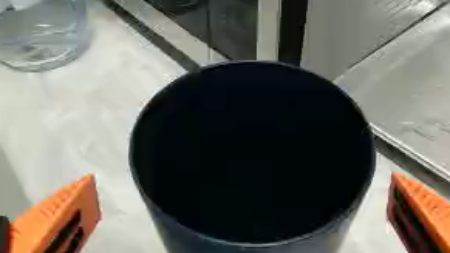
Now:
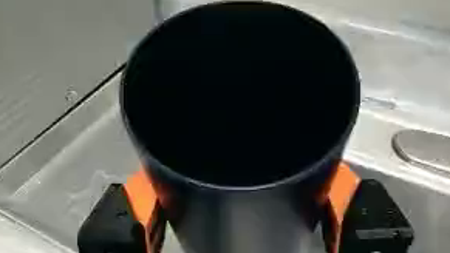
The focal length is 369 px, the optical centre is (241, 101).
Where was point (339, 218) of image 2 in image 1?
on the gripper
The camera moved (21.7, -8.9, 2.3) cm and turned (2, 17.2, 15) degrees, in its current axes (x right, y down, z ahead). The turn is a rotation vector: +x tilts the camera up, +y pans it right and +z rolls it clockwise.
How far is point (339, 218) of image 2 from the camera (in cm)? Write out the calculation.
Match in image 1: it moves with the camera, so can't triangulate
Depth by eye ≈ 13.9 cm
